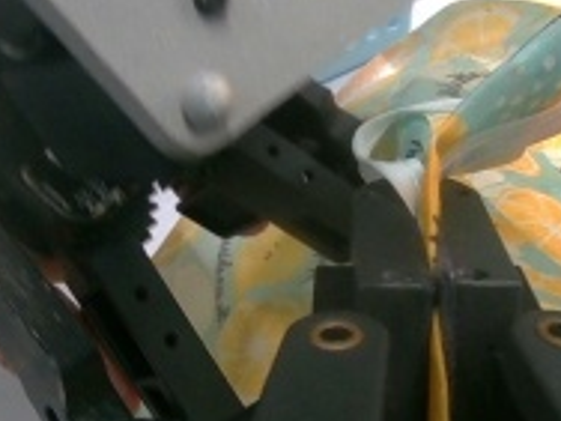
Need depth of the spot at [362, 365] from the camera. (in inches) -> roughly 3.2 inches
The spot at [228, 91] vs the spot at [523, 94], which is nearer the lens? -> the spot at [228, 91]
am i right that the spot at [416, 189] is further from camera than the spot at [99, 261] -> yes
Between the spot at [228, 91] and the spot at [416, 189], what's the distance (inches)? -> roughly 2.9 inches
